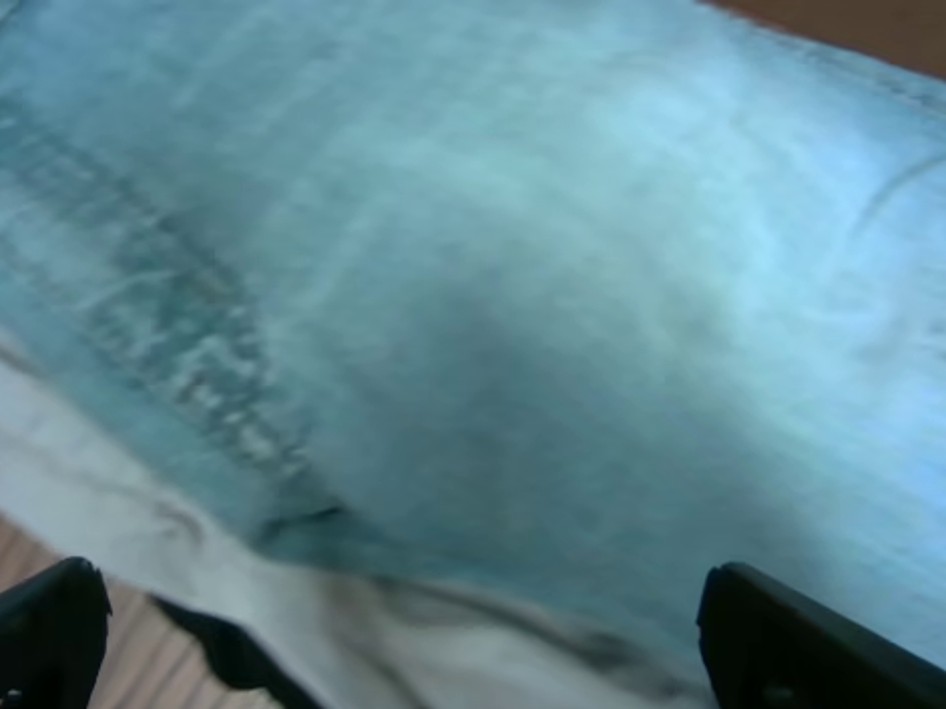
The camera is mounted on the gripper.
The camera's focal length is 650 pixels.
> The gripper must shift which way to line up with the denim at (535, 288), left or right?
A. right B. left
A
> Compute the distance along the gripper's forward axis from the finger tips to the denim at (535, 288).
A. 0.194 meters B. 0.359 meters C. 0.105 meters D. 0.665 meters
C
